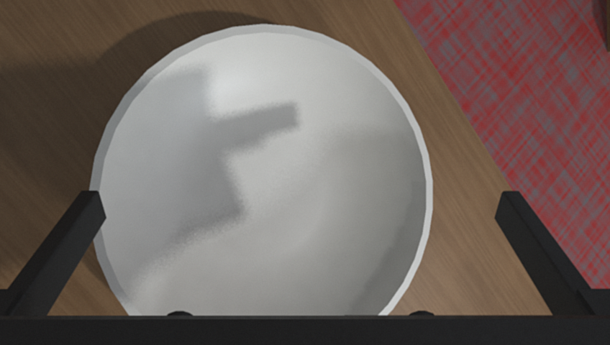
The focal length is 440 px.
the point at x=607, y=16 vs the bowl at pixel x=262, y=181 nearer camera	the bowl at pixel x=262, y=181
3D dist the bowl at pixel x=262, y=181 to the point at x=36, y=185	85 millimetres
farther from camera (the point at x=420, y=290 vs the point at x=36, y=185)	the point at x=420, y=290
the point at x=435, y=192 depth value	212 millimetres
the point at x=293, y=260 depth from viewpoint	188 millimetres
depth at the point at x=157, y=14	174 millimetres
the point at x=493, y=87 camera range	224 millimetres
